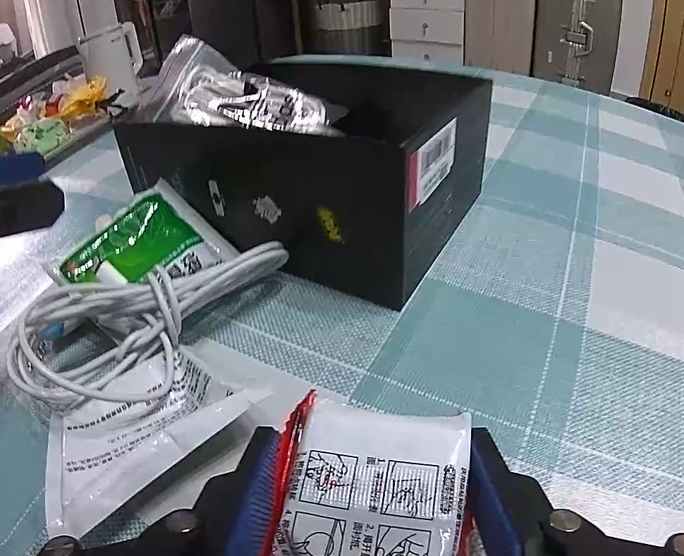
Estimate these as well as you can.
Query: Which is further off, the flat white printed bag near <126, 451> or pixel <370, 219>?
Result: Pixel <370, 219>
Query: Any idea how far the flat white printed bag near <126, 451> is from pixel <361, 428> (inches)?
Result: 2.9in
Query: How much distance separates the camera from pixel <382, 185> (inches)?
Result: 5.8in
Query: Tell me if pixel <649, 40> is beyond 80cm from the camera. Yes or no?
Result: Yes
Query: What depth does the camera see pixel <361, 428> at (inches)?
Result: 4.2in
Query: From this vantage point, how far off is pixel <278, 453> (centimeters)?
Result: 10.5cm
